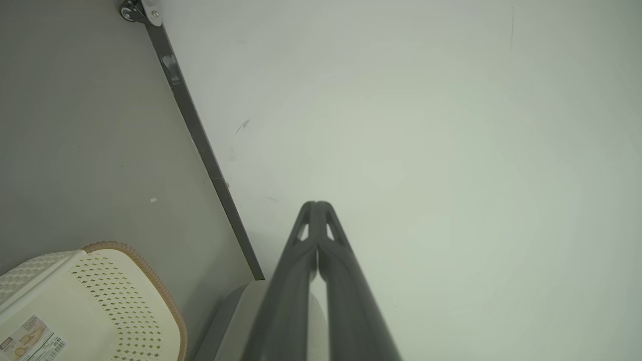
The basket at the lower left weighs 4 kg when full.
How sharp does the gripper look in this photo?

The gripper looks somewhat blurry, especially toward the bottom of the photo.

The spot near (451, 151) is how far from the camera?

about 68.3 cm

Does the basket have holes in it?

Yes, the basket has rows of small holes.

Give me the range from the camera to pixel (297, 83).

about 64.5 cm

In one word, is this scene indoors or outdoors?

Indoors

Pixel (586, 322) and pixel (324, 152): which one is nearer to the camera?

pixel (324, 152)

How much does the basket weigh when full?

The basket weighs 4 kg when full.

